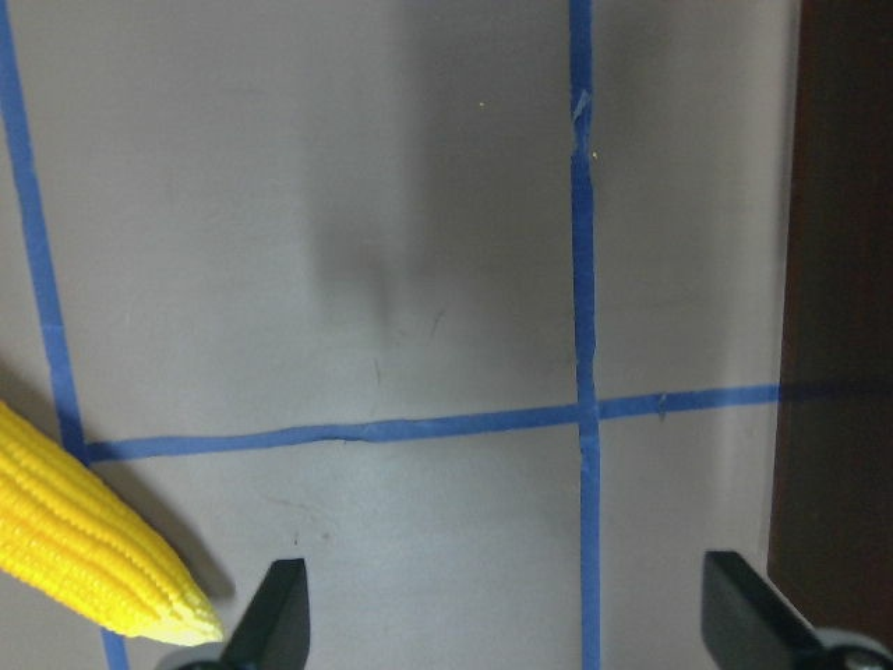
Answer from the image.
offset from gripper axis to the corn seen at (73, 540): Left 17.0 centimeters, down 3.9 centimeters
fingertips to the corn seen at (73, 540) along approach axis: 10.3 centimeters
